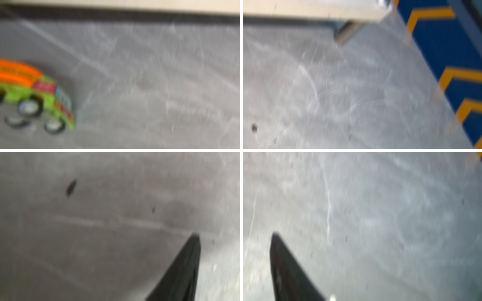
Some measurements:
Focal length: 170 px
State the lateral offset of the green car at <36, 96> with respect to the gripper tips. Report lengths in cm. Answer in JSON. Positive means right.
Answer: {"right_cm": -13.2}
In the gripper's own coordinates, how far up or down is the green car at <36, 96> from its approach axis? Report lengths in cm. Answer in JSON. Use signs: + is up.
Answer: {"up_cm": 6.6}
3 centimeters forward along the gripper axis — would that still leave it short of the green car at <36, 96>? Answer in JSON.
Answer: {"result": true}
